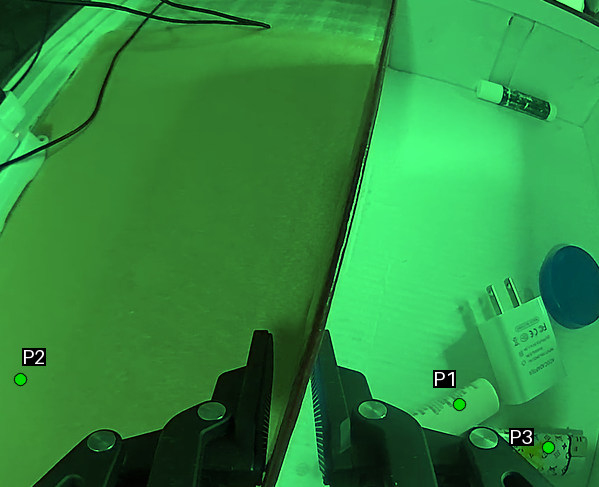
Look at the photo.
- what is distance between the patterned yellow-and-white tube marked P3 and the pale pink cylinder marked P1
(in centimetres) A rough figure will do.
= 7
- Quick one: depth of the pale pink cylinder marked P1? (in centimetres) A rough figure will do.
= 14
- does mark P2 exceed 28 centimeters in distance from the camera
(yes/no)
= no
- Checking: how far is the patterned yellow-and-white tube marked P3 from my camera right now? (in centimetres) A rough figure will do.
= 13
